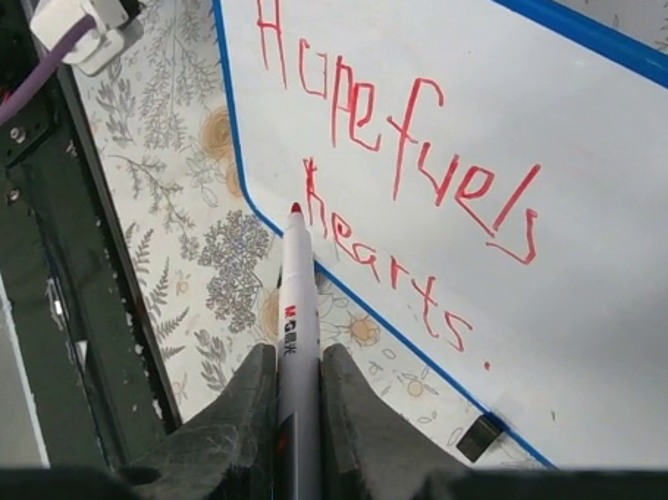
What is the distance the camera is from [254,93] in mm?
327

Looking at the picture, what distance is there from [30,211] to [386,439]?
1.749 feet

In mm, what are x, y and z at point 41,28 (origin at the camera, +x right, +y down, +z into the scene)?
(-169, -128, 362)

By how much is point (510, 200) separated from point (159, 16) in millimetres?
390

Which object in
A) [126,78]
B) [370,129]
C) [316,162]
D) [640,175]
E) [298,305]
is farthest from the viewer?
[126,78]

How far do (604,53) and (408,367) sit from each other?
0.775 ft

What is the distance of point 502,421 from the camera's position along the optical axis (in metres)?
0.324

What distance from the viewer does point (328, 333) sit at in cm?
40.3

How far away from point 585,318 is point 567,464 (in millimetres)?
101

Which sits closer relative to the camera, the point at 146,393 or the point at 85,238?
the point at 146,393

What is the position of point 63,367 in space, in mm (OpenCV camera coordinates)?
(-218, 94, 496)

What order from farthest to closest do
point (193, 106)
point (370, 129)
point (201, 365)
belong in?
1. point (193, 106)
2. point (201, 365)
3. point (370, 129)

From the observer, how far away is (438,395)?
36.3cm

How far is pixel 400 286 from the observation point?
0.326 meters

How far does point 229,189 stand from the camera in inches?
17.90

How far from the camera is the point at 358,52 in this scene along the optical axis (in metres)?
0.249

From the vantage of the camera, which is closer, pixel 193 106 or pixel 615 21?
pixel 615 21

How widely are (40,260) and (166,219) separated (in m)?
0.137

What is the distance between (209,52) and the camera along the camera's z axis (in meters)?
0.484

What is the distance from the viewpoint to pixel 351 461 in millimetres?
80

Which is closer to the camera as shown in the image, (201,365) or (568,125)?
(568,125)

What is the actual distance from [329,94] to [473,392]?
16.7 centimetres

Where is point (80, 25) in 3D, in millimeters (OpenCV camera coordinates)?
(-140, -124, 348)
